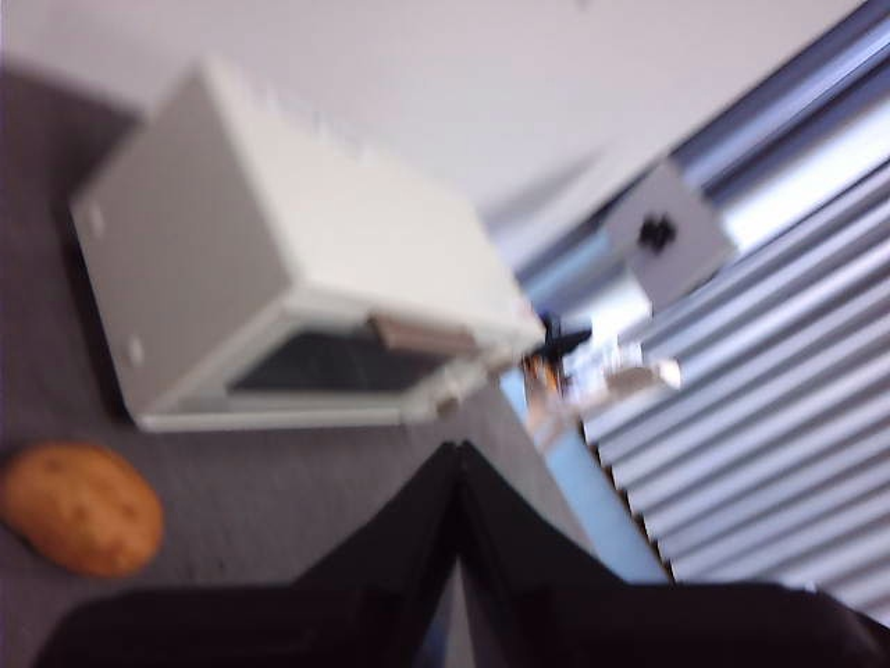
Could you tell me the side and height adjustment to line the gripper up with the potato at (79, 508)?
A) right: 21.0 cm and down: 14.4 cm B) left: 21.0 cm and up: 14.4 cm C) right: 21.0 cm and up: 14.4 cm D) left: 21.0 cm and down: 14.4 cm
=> D)
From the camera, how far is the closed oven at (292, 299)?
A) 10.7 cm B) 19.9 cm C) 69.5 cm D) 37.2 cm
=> D)
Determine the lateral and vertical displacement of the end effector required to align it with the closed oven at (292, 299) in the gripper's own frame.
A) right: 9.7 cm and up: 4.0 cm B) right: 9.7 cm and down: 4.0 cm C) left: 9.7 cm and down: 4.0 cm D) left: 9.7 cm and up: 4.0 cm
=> C)
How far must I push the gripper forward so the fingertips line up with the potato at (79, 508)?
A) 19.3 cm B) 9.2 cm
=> A)
